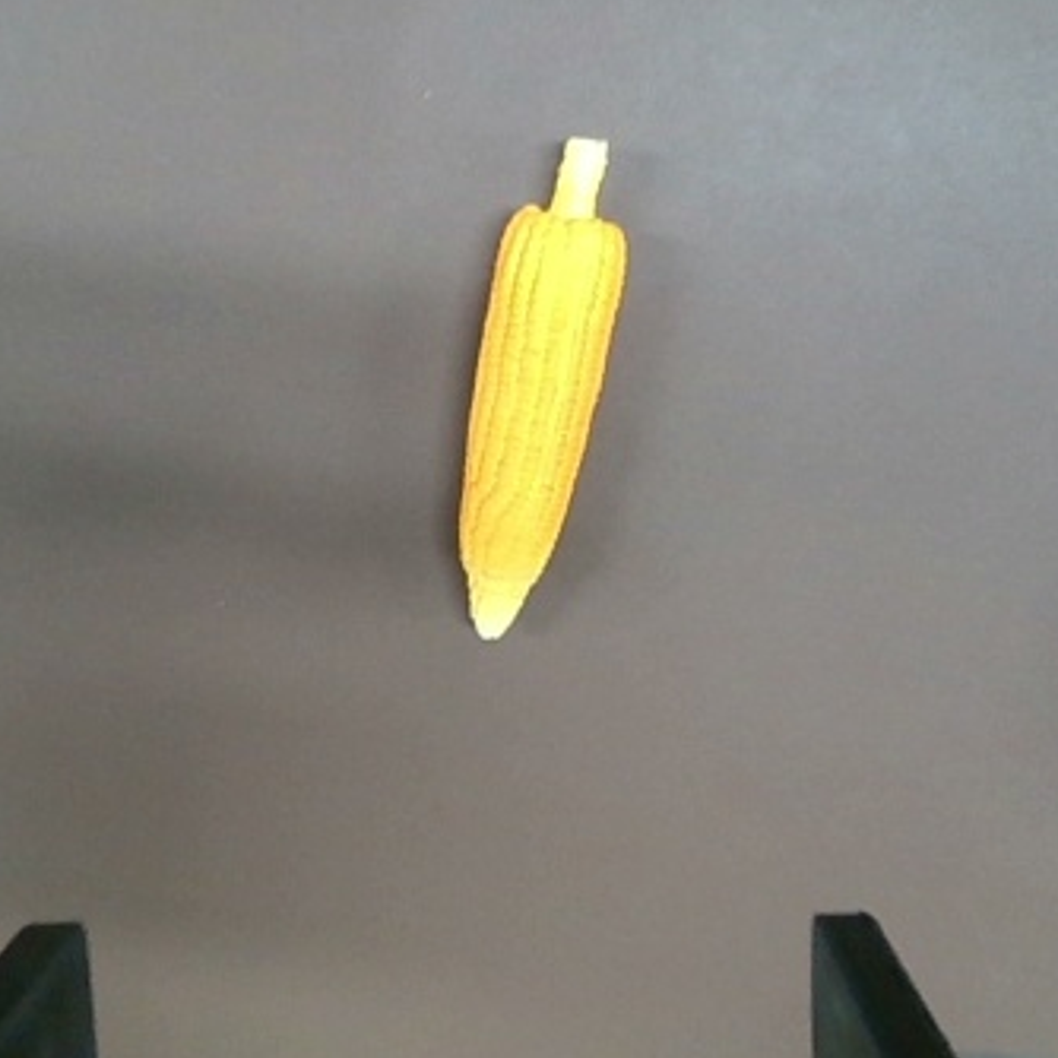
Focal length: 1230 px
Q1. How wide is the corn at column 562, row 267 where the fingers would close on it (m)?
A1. About 0.049 m, judging by the image.

